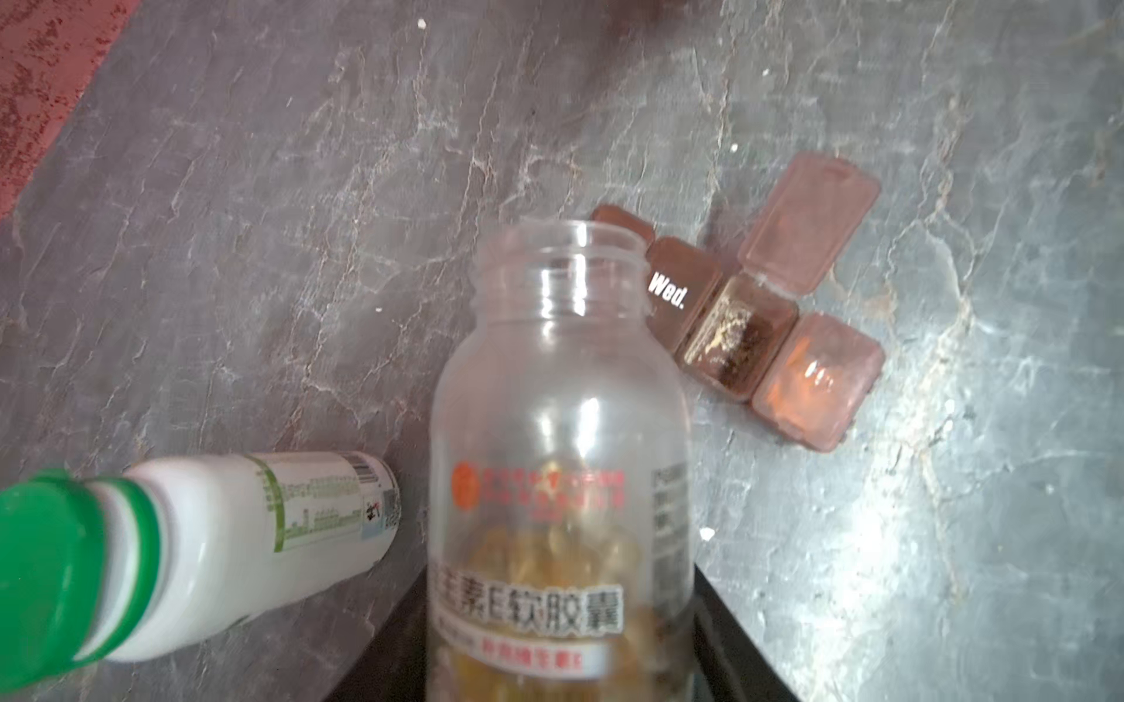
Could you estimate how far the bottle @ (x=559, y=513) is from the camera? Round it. 6 centimeters
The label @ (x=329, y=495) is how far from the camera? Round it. 14 centimeters
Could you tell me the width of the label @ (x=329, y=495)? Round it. 3 centimeters
